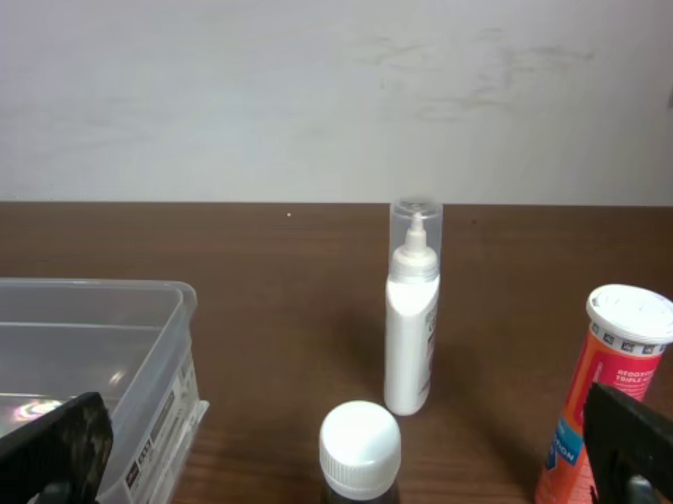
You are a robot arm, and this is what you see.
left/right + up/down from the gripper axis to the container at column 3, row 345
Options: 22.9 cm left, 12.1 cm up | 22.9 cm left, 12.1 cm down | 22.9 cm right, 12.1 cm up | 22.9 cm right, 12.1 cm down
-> 22.9 cm left, 12.1 cm down
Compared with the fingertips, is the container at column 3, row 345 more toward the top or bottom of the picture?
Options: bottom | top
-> top
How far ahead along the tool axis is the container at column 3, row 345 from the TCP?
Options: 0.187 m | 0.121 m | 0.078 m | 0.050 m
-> 0.187 m
